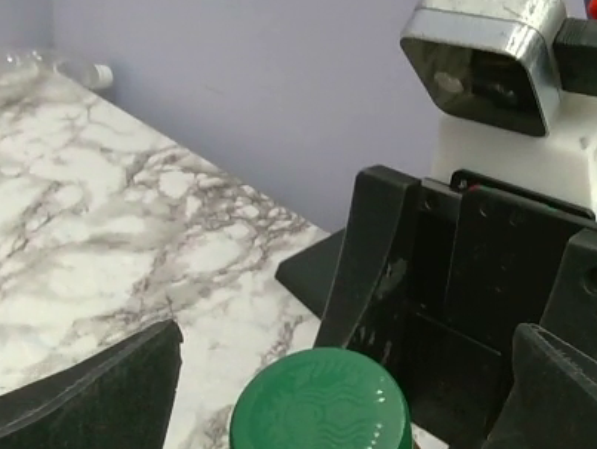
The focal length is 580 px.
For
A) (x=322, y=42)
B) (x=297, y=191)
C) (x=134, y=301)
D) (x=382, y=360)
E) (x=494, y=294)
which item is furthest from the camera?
(x=297, y=191)

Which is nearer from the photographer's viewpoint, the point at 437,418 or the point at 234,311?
the point at 437,418

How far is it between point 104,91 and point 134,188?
0.214m

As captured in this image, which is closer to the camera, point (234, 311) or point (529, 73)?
point (529, 73)

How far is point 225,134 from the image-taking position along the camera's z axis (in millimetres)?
825

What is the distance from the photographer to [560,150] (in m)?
0.168

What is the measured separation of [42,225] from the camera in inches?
25.12

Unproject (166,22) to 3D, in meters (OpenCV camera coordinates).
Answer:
(-0.166, -0.257, 0.786)

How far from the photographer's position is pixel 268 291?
26.21 inches

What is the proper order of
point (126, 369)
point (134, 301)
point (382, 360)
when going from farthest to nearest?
point (134, 301) > point (382, 360) > point (126, 369)

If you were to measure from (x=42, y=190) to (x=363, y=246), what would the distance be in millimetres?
572

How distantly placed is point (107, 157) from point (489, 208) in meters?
0.649

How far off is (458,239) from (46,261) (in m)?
0.519

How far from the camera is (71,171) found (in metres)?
0.714

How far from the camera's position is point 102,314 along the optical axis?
57.8 centimetres

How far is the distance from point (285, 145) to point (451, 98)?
2.019ft

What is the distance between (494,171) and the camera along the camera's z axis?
0.184 m

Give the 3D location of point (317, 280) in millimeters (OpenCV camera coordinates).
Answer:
(23, 65, 666)

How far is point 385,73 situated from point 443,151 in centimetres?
50.6

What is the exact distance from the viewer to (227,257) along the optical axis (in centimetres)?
68.5

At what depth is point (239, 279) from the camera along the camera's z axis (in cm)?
66.4

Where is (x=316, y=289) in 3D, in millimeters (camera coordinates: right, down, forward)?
(21, 74, 655)
